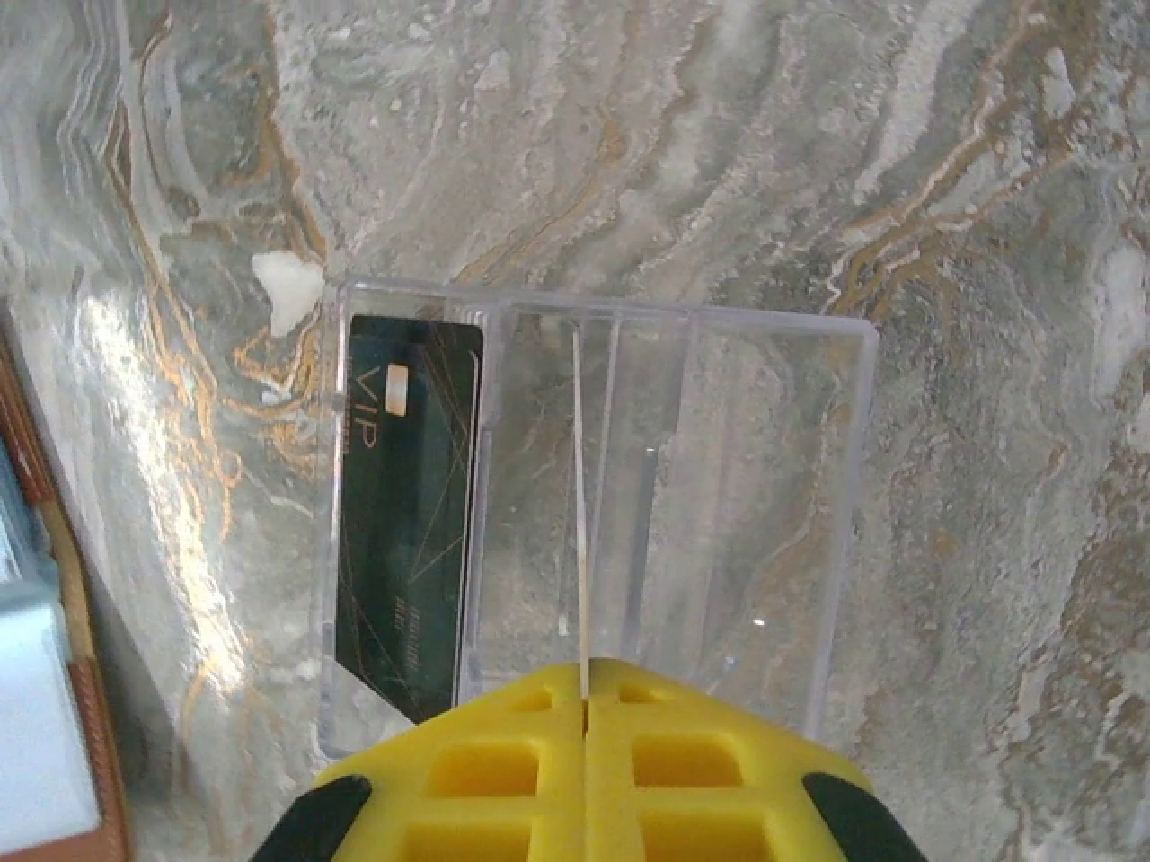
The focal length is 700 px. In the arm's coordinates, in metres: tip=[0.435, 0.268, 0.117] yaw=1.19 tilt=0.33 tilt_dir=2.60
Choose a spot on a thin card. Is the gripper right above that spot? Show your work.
Thin card: at (414, 369)
Going straight down, the gripper lands at: (562, 519)
Error right in the image ≈ -0.032 m
Error up in the image ≈ 0.042 m
Image right, in the arm's axes = (cos(yaw), sin(yaw)) = (cos(1.19), sin(1.19)) = (0.372, 0.928)
Image up, in the arm's axes = (-sin(yaw), cos(yaw)) = (-0.928, 0.372)
Move = error right × image right + error up × image up = -0.032 × (0.372, 0.928) + 0.042 × (-0.928, 0.372) = (-0.051, -0.014) m
Target = tip + move = (0.435, 0.268) + (-0.051, -0.014) = (0.384, 0.254) m
Distance to move = √((-0.051)² + (-0.014)²) = 0.053 m
Lined up (within 0.02 m)? 0.053 ≥ 0.02, so no
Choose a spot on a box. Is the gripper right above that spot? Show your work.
Box: at (725, 413)
Going straight down, the gripper lands at: (562, 519)
Error right in the image ≈ 0.045 m
Error up in the image ≈ 0.029 m
Image right, in the arm's axes = (cos(yaw), sin(yaw)) = (cos(1.19), sin(1.19)) = (0.372, 0.928)
Image up, in the arm's axes = (-sin(yaw), cos(yaw)) = (-0.928, 0.372)
Move = error right × image right + error up × image up = 0.045 × (0.372, 0.928) + 0.029 × (-0.928, 0.372) = (-0.010, 0.053) m
Target = tip + move = (0.435, 0.268) + (-0.010, 0.053) = (0.425, 0.321) m
Distance to move = √((-0.010)² + 0.053²) = 0.054 m
Lined up (within 0.02 m)? 0.054 ≥ 0.02, so no
